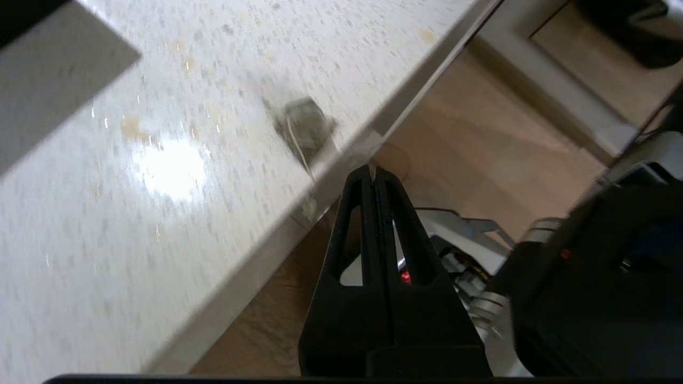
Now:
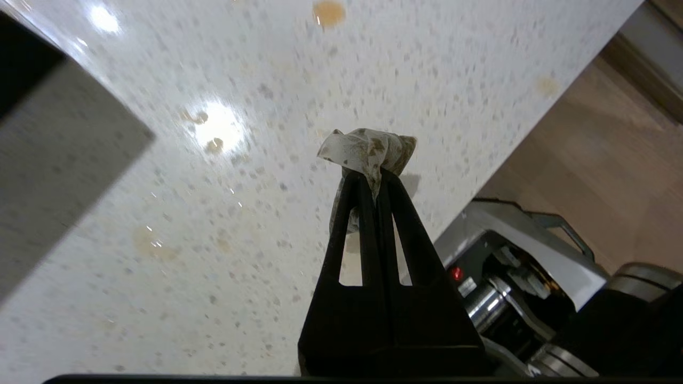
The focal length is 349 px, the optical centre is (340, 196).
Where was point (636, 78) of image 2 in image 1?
[543, 111]
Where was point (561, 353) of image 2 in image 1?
[488, 295]
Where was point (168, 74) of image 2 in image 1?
[153, 14]
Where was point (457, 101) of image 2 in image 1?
[365, 41]
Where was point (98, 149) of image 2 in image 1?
[96, 62]
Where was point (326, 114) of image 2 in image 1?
[272, 46]
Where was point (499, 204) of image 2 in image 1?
[440, 211]
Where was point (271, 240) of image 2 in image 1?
[231, 129]
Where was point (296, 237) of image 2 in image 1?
[251, 127]
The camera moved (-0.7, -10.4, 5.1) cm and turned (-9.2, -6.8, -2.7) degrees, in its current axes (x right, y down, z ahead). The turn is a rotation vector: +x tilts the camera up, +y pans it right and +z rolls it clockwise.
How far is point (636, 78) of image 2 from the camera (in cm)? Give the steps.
Match in image 1: (543, 111)
Lens distortion: small
Corrected for the turn = (543, 111) rotated by (9.2, 6.8, 2.7) degrees = (622, 51)
Parallax in y = 51 - 78 = -27 px
Pixels from centre = 51 - 196 = -145 px
Depth = (focal length × move down - pixels from centre × move ahead) / parallax = (349 × (-10.4) - (-145) × 5.1) / (-27) = (-3629.6 - (-739.5)) / (-27) = -2890.1 / (-27) = 107.0 cm
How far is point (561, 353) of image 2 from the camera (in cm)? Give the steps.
Match in image 1: (488, 295)
Lens distortion: small
Corrected for the turn = (488, 295) rotated by (9.2, 6.8, 2.7) degrees = (530, 248)
Parallax in y = 248 - 353 = -105 px
Pixels from centre = 248 - 196 = 52 px
Depth = (focal length × move down - pixels from centre × move ahead) / parallax = (349 × (-10.4) - 52 × 5.1) / (-105) = (-3629.6 - 265.2) / (-105) = -3894.8 / (-105) = 37.1 cm
